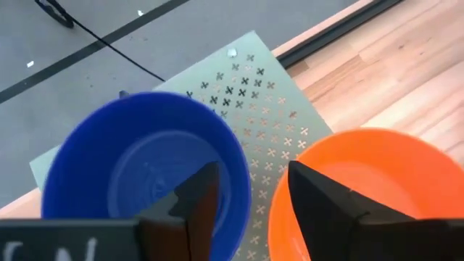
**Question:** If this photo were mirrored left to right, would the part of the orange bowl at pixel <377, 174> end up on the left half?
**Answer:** yes

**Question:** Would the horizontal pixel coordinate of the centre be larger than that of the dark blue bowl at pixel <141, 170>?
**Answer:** yes

